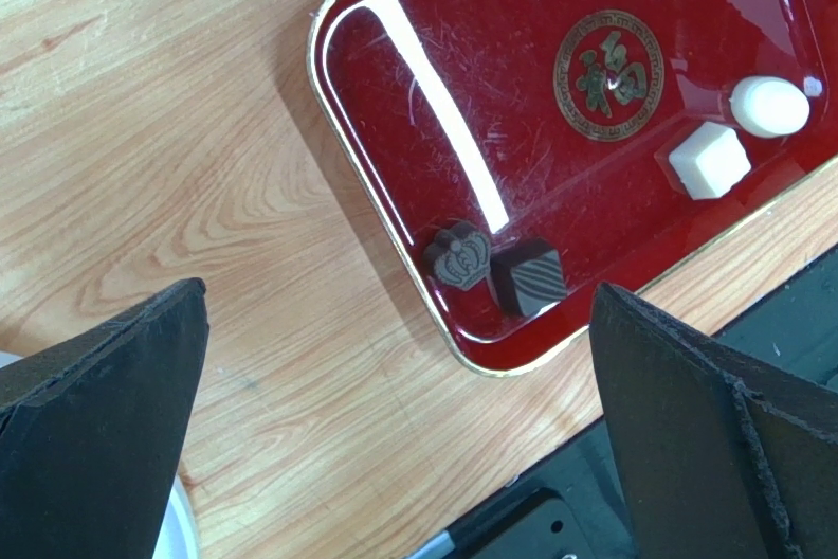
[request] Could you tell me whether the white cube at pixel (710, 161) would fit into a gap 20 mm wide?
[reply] No.
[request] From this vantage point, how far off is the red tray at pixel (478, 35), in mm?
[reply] 272 mm.
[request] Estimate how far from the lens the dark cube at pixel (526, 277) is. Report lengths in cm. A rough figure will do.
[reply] 28 cm.
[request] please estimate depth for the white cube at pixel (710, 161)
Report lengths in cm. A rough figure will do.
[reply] 30 cm.
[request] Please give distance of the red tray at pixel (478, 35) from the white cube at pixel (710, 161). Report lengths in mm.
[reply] 116 mm.
